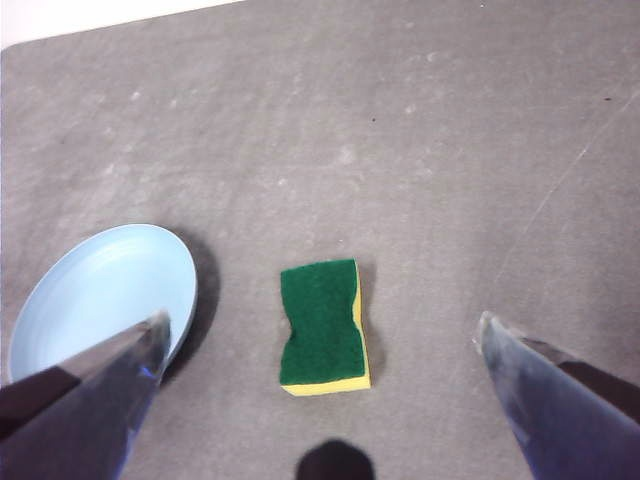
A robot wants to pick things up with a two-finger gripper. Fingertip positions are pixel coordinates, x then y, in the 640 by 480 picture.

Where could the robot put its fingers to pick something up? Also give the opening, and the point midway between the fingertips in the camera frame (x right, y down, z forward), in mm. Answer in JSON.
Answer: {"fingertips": [[283, 335], [376, 322]], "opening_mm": 80, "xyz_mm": [1, 75, 373]}

